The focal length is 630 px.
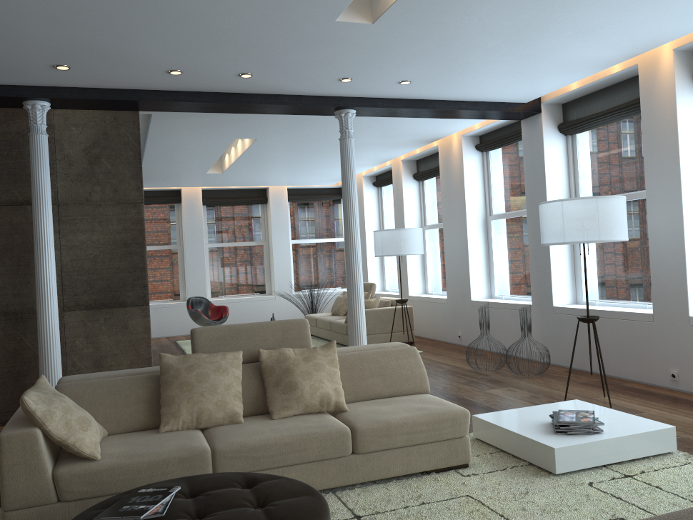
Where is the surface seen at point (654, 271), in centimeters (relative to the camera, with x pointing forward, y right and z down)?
(586, 283, 11)

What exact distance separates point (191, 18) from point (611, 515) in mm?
3843

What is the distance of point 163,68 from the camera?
5210 millimetres

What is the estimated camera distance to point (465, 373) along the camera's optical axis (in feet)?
23.1

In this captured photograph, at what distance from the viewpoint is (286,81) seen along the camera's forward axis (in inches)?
228

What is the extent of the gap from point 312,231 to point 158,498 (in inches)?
462

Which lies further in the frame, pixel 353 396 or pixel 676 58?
pixel 676 58

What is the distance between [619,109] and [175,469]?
5452 mm

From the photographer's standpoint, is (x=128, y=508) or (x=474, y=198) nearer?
(x=128, y=508)

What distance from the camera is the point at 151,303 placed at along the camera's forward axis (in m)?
13.0

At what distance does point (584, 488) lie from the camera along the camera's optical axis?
3.44 meters

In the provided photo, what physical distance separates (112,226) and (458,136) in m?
5.05

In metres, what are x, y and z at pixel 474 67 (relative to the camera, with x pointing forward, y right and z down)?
(5.71, 1.15, -1.73)

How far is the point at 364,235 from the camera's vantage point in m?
12.6

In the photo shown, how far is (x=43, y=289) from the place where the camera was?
5588mm

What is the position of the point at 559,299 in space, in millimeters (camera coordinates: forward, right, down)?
(7275, 2432, 453)

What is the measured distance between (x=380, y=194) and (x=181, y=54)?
801cm

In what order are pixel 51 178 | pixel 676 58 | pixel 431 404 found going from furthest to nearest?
pixel 51 178 > pixel 676 58 > pixel 431 404

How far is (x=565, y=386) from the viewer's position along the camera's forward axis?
20.0 feet

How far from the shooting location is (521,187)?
8293 millimetres

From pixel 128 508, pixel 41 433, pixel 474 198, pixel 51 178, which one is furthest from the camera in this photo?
pixel 474 198

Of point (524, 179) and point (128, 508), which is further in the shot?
point (524, 179)

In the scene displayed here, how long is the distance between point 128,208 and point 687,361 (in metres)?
5.31
